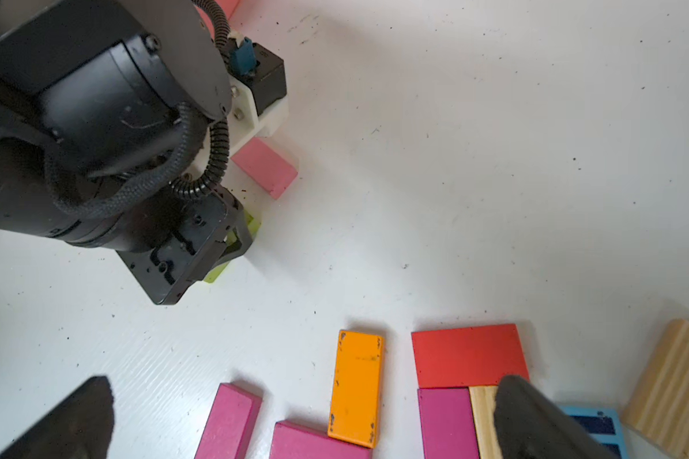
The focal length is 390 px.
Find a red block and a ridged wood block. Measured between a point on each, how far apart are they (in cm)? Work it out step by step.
Red block: at (466, 354), depth: about 22.8 cm
Ridged wood block: at (686, 393), depth: about 19.4 cm
Offset in the image plane: about 9.6 cm
Depth offset = 22.8 - 19.4 = 3.4 cm
Distance = sqrt(offset in the image plane^2 + depth offset^2) = sqrt(9.6^2 + 3.4^2) = 10.2 cm
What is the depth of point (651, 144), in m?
0.255
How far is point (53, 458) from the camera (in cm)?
7.6
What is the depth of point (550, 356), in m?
0.227
